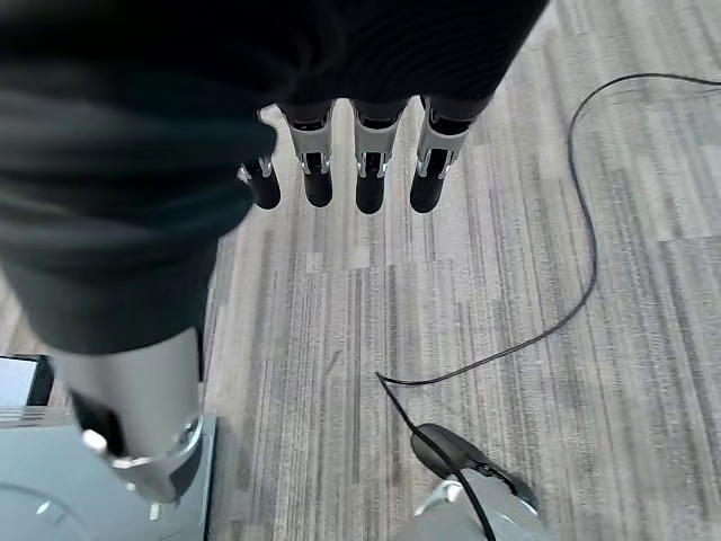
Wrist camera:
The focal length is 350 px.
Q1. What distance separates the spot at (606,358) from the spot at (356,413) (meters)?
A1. Straight line: 0.388 m.

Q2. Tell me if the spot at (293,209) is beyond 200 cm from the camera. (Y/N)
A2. N

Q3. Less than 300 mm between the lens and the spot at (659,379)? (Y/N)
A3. N

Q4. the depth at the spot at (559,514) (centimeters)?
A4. That's 49.0 cm.

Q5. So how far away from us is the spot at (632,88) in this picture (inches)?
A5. The spot at (632,88) sits about 23.7 in away.

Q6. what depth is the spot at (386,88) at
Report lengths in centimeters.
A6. I'd say 8.1 cm.

